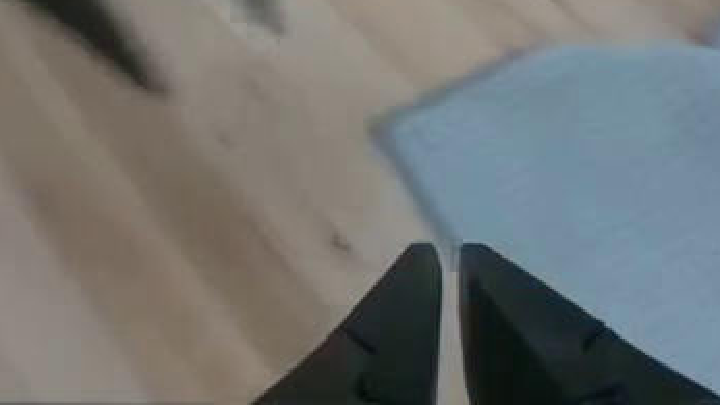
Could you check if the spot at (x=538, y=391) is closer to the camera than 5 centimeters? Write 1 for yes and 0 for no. 0
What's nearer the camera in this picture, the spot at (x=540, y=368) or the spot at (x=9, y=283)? spot at (x=540, y=368)
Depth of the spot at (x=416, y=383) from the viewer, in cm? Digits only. 6
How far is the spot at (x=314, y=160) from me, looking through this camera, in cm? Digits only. 31
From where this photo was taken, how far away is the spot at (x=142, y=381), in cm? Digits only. 30
